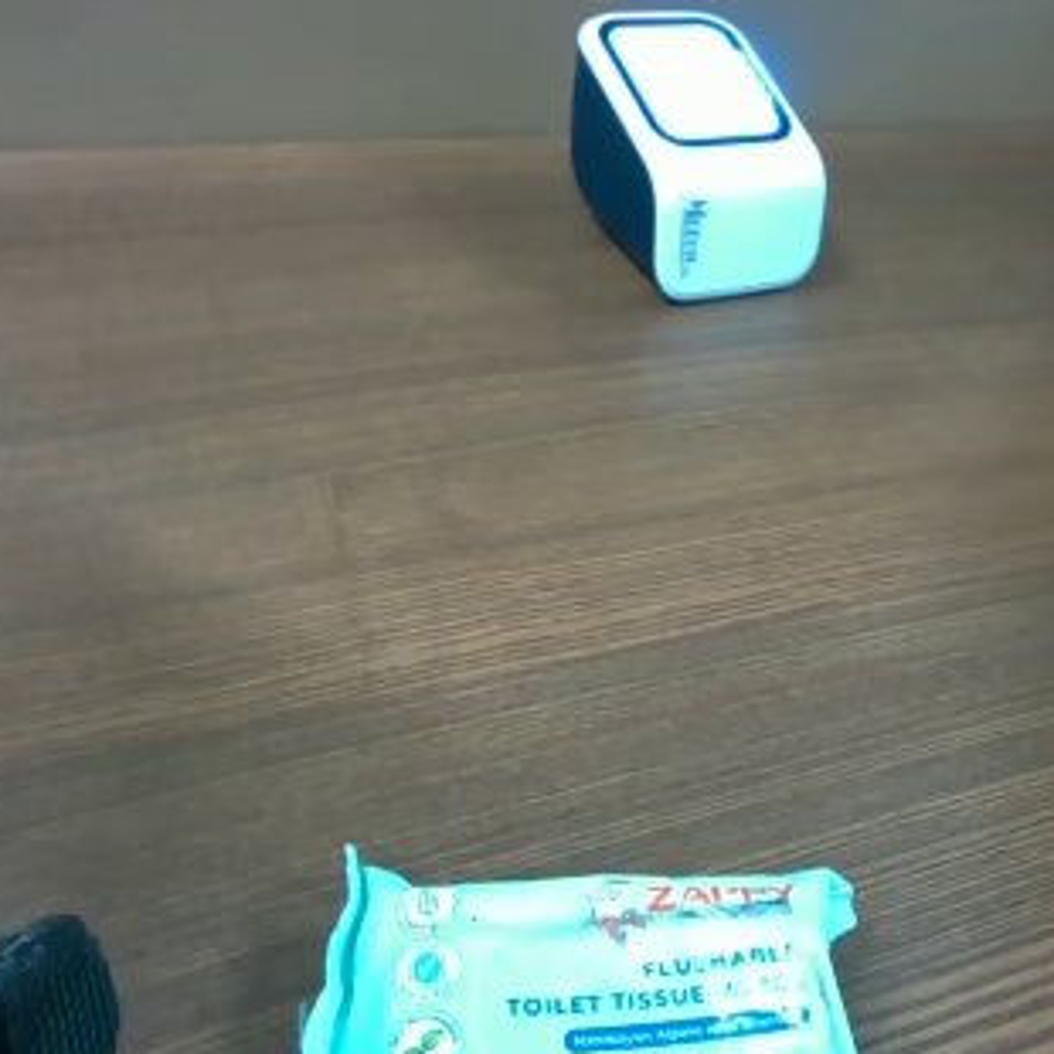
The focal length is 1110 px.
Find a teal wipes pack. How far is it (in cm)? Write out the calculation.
Location: (572, 1038)
Edge pixels: (307, 1021), (844, 1021)
Size in pixels = 844 - 307 = 537 px
Real size ≈ 10.8 cm
Distance from the camera = focal length * real size / size in pixels = 1110 * 10.8 / 537 = 22.3 cm
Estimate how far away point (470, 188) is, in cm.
55.6
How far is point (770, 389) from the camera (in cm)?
45.8
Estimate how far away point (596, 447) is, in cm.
41.2
